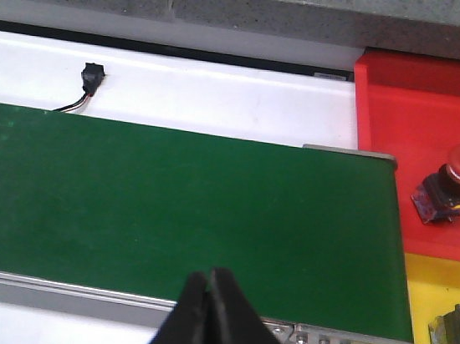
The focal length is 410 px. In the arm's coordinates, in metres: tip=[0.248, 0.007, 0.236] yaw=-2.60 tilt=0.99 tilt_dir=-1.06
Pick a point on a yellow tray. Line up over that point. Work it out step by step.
Yellow tray: at (441, 283)
Spot straight below the gripper: below the picture
Error right in the picture ≈ 0.202 m
Error up in the picture ≈ 0.100 m
Picture right, in the arm's axes = (cos(yaw), sin(yaw)) = (cos(-2.60), sin(-2.60)) = (-0.857, -0.516)
Picture up, in the arm's axes = (-sin(yaw), cos(yaw)) = (0.516, -0.857)
Move = error right × picture right + error up × picture up = 0.202 × (-0.857, -0.516) + 0.100 × (0.516, -0.857) = (-0.122, -0.190) m
New position = tip + move = (0.248, 0.007) + (-0.122, -0.190) = (0.126, -0.183) m
Length of the move = √((-0.122)² + (-0.190)²) = 0.226 m
Lined up to begin with (within 0.02 m)? 0.226 ≥ 0.02, so no
